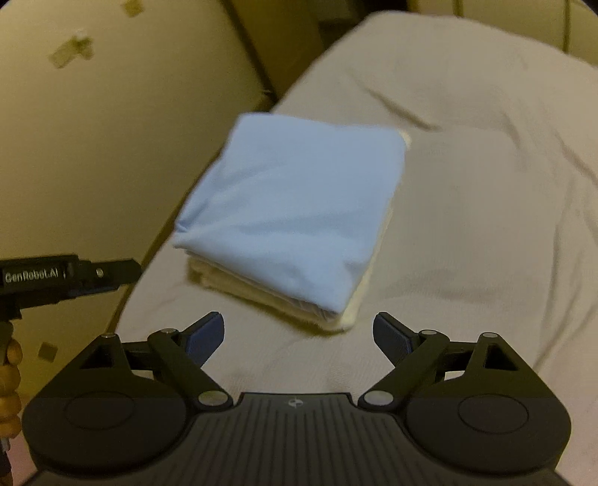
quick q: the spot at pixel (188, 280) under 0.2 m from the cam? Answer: no
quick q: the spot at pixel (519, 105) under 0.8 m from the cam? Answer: yes
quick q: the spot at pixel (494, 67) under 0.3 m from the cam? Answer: no
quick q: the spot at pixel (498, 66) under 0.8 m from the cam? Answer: yes
